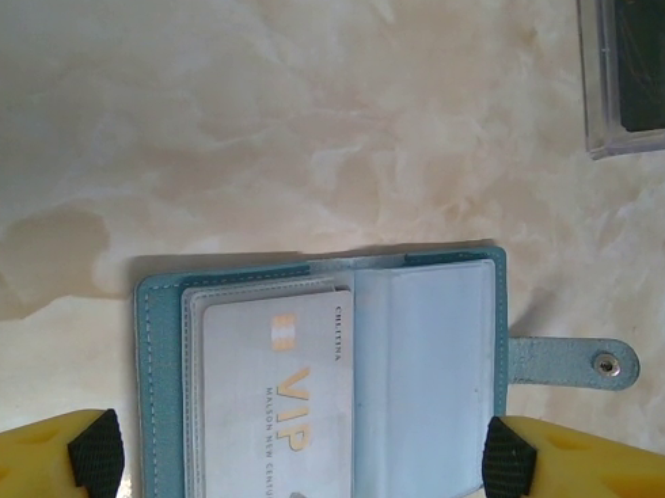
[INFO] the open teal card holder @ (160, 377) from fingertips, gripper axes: left: 40 mm; down: 27 mm; forward: 48 mm
